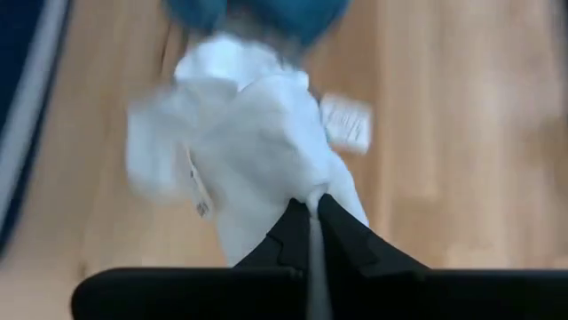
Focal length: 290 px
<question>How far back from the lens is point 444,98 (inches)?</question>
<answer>About 10 in.</answer>
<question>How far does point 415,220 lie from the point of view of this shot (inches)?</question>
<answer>About 10 in.</answer>
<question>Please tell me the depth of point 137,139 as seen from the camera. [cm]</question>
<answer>About 23 cm.</answer>
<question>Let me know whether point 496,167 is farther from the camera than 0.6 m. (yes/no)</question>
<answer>No.</answer>
